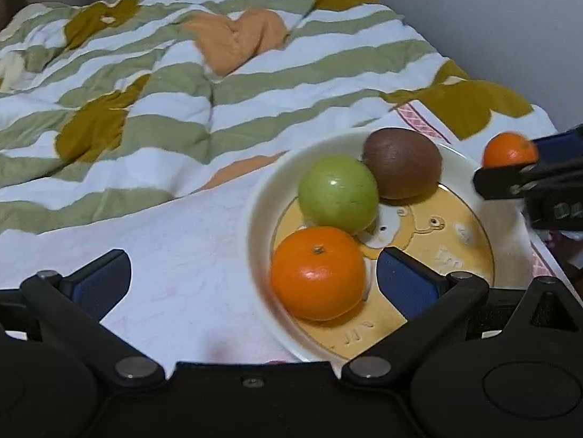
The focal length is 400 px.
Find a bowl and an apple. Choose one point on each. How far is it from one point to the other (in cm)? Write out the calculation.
Bowl: at (498, 220), depth: about 25.0 cm
Apple: at (338, 191), depth: about 24.8 cm
Difference in the image plane: about 12.8 cm
Depth difference = 25.0 - 24.8 = 0.2 cm
Total distance = sqrt(difference in the image plane^2 + depth difference^2) = sqrt(12.8^2 + 0.2^2) = 12.8 cm
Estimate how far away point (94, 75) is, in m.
0.769
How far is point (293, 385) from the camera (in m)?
0.059
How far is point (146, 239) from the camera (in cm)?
29.4
